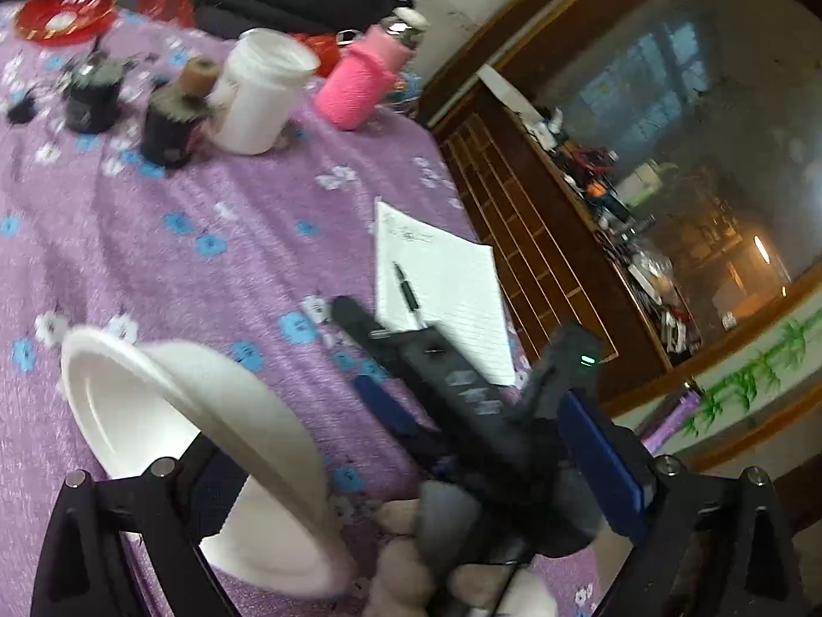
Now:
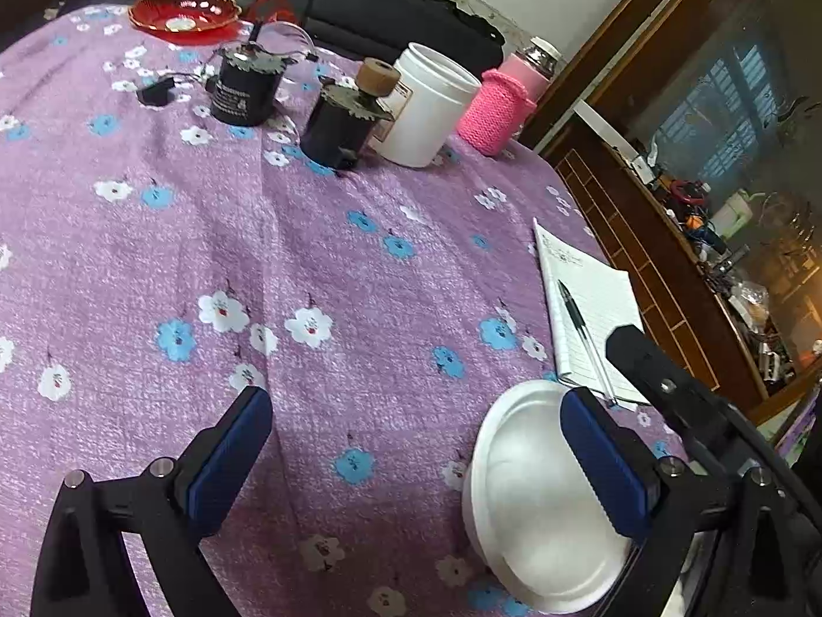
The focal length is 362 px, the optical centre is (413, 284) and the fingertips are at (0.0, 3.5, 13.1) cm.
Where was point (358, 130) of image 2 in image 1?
[180, 131]
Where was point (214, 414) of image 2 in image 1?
[48, 415]
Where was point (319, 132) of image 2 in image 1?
[149, 135]
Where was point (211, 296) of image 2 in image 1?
[43, 316]
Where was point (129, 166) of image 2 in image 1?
out of view
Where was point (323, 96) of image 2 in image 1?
[149, 101]
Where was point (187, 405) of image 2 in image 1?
[34, 408]
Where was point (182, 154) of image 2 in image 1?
[33, 176]
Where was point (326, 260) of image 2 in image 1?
[139, 268]
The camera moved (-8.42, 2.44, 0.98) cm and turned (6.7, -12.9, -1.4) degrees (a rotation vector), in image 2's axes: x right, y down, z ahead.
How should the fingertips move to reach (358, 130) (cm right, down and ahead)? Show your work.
Same point in image 1: (180, 131)
Lens distortion: too large to triangulate
Estimated depth ≈ 26.5 cm
Right of the camera ≈ -4.4 cm
Down from the camera ≈ -12.2 cm
Offset = (right, down, depth) − fingertips = (-4.4, -12.2, 26.5) − (0.0, 3.5, 13.1) = (-4.4, -15.7, 13.4) cm
Between the fingers? no
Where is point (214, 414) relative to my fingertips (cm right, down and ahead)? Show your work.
Same point in image 1: (48, 415)
Lens distortion: too large to triangulate
Estimated depth ≈ 13.3 cm
Right of the camera ≈ -8.7 cm
Down from the camera ≈ 5.7 cm
Offset = (right, down, depth) − fingertips = (-8.7, 5.7, 13.3) − (0.0, 3.5, 13.1) = (-8.7, 2.2, 0.2) cm
Between the fingers? no
